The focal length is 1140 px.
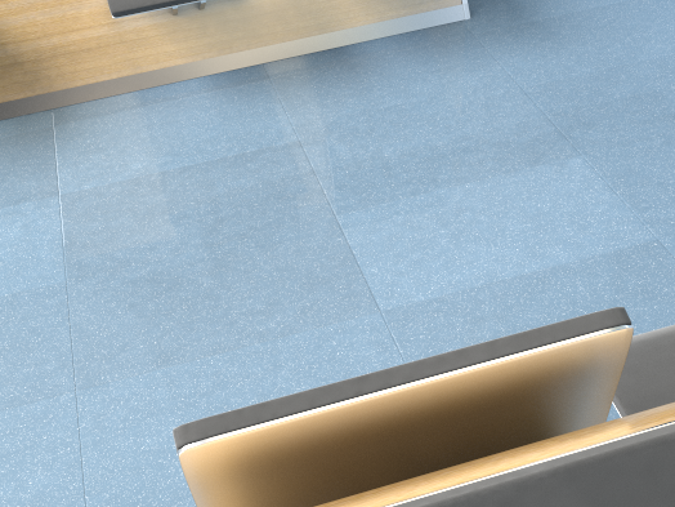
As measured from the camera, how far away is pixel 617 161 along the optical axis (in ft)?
10.6

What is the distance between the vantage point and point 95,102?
4.06 m

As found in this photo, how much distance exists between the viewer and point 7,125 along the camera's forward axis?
399 centimetres

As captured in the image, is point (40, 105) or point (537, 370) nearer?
point (537, 370)

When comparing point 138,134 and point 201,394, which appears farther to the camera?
point 138,134

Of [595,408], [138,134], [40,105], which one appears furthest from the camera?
[40,105]

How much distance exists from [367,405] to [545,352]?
7.6 inches

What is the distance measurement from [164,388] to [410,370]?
1585 millimetres

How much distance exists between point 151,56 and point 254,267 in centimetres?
133

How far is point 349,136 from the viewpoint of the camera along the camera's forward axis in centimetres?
359

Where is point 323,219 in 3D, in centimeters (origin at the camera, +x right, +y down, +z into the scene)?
(-4, -9, 319)

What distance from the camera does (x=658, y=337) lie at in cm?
190

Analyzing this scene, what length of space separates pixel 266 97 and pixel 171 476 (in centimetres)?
180

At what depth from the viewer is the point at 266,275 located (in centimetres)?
300

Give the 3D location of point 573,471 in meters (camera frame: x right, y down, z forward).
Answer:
(0.21, 0.20, 1.01)

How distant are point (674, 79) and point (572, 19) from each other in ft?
2.01

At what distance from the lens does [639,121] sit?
3.40m

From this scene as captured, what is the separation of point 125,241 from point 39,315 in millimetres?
356

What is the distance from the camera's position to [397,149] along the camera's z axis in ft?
11.4

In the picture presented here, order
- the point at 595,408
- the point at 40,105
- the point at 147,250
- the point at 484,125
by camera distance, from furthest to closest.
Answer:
the point at 40,105 > the point at 484,125 > the point at 147,250 > the point at 595,408

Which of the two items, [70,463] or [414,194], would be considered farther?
[414,194]

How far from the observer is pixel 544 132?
343cm

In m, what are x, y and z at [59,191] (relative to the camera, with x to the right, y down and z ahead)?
(-0.83, -0.18, 3.55)
